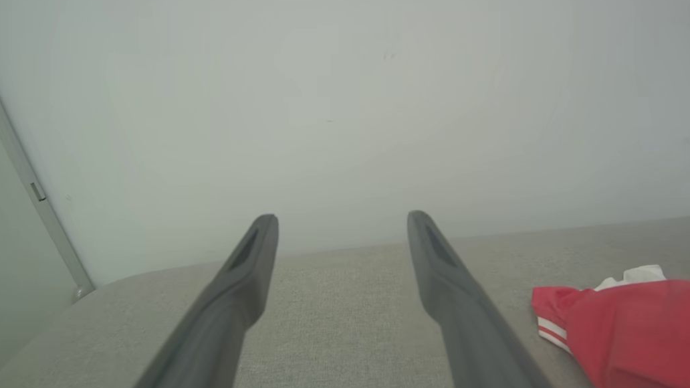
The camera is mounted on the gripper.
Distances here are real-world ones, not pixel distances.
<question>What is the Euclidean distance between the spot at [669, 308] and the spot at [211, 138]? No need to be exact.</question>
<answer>0.60 m</answer>
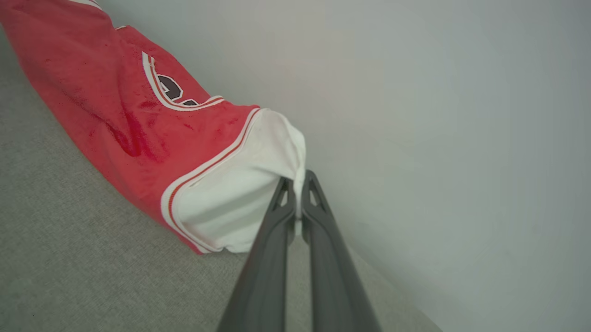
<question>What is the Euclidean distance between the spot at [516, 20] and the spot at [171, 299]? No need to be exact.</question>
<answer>0.39 m</answer>
